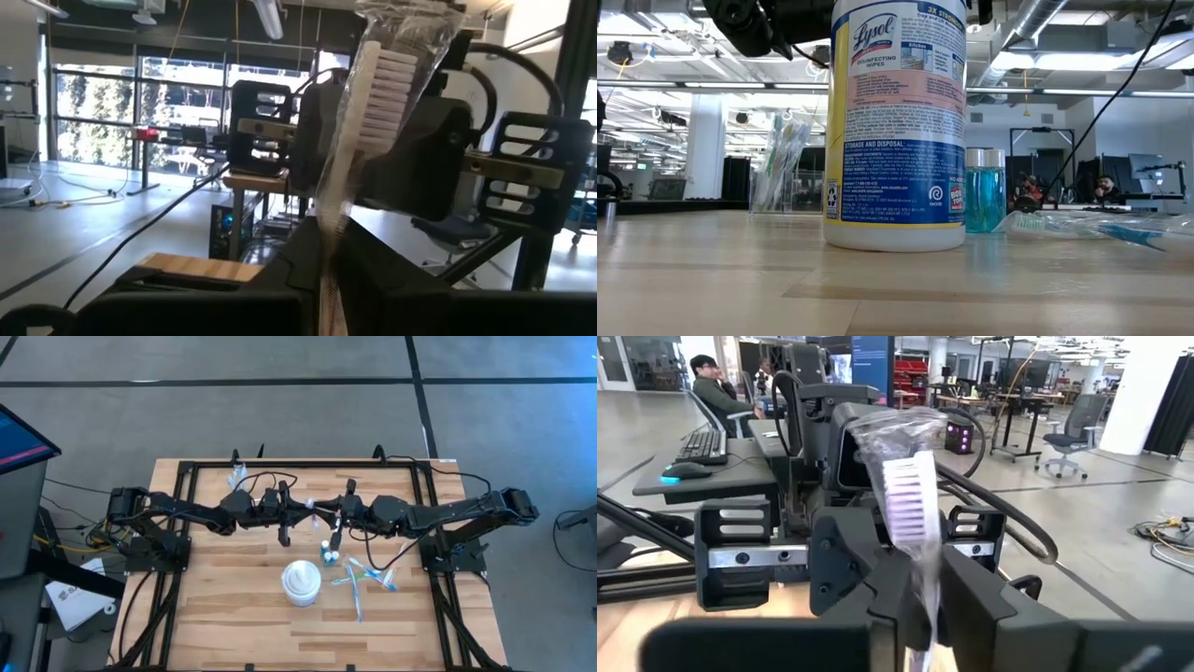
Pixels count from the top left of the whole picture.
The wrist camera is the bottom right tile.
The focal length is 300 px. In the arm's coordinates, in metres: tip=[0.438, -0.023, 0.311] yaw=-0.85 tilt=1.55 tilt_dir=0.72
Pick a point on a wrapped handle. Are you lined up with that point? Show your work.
Wrapped handle: pixel (923, 583)
Spot straight below the gripper: (924, 556)
Gap right in the picture ≈ -0.001 m
Gap up in the picture ≈ -0.010 m
Picture right, in the arm's axes = (cos(yaw), sin(yaw)) = (cos(-0.85), sin(-0.85)) = (0.660, -0.751)
Picture up, in the arm's axes = (-sin(yaw), cos(yaw)) = (0.751, 0.660)
Move = gap right × picture right + gap up × picture up = -0.001 × (0.660, -0.751) + (-0.010) × (0.751, 0.660) = (-0.008, -0.006) m
Target = tip + move = (0.438, -0.023) + (-0.008, -0.006) = (0.430, -0.029) m
Length of the move = √((-0.008)² + (-0.006)²) = 0.010 m
Lined up (within 0.02 m)? 0.010 < 0.02, so yes
